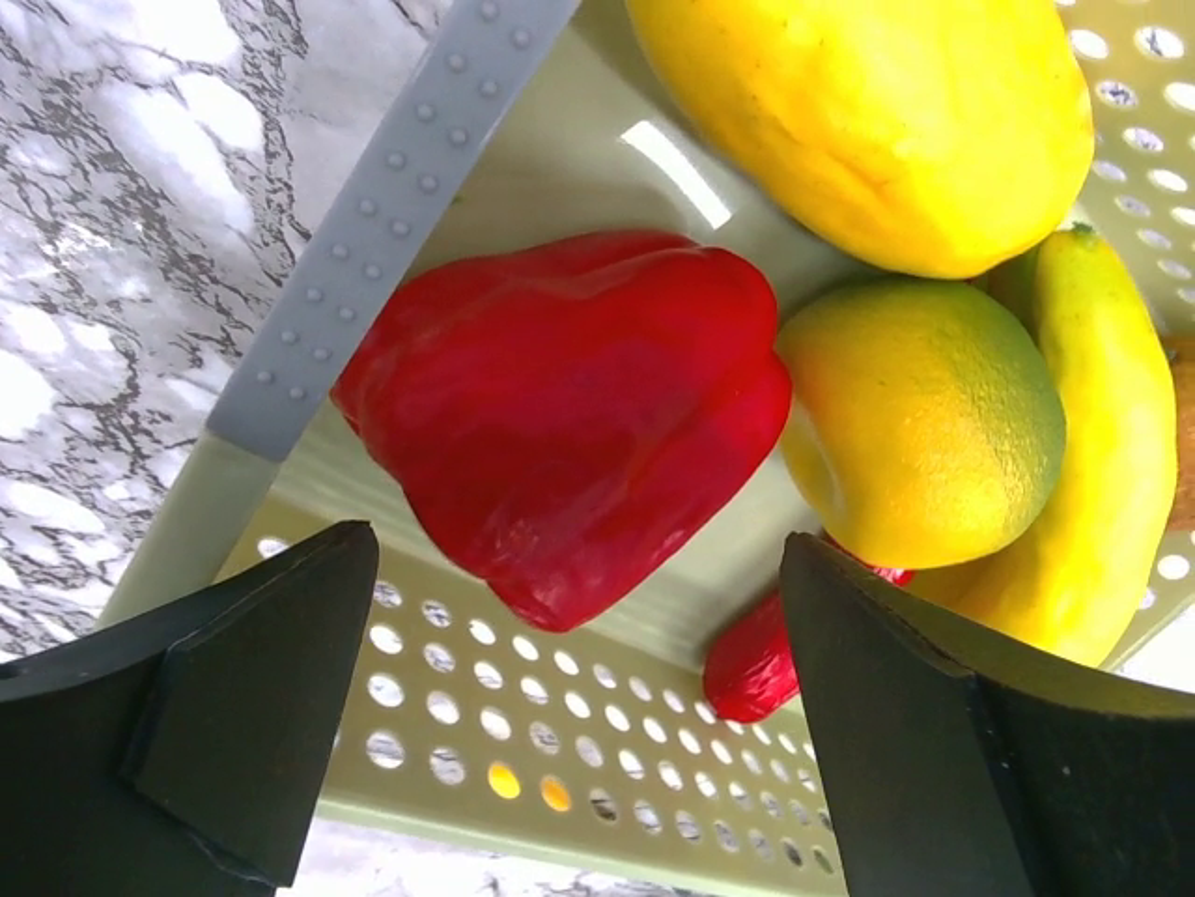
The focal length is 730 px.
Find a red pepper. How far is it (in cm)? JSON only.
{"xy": [566, 400], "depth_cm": 13.4}
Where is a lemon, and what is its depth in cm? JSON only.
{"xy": [923, 440], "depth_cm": 15.4}
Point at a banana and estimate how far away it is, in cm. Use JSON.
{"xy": [1065, 589], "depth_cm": 19.2}
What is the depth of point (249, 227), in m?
0.157
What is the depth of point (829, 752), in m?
0.115
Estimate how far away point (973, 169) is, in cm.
13.2
